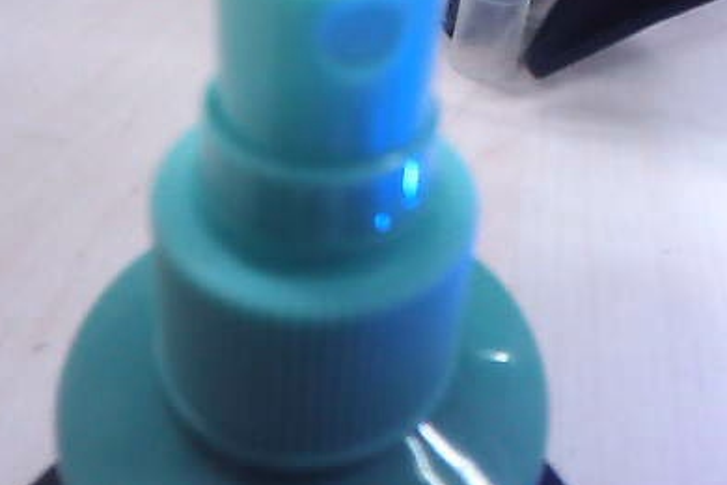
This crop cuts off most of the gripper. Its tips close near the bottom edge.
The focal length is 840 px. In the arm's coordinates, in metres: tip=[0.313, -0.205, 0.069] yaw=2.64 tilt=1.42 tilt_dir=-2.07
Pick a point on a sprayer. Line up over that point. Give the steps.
Sprayer: pixel (304, 422)
Where the gripper would land: (303, 464)
Offset right in the picture: about 0.001 m
Offset up in the picture: about -0.013 m (as if seen from straight overhead; perspective puts the point's pixel above the landing spot)
Picture right, in the arm's axes = (cos(yaw), sin(yaw)) = (cos(2.64), sin(2.64)) = (-0.877, 0.481)
Picture up, in the arm's axes = (-sin(yaw), cos(yaw)) = (-0.481, -0.877)
Move = offset right * picture right + offset up * picture up = 0.001 * (-0.877, 0.481) + (-0.013) * (-0.481, -0.877) = (0.005, 0.012) m
Goal = tip + move = (0.313, -0.205) + (0.005, 0.012) = (0.318, -0.193) m
Length of the move = sqrt(0.005^2 + 0.012^2) = 0.013 m
Already lined up (within 0.02 m)? 0.013 < 0.02, so yes
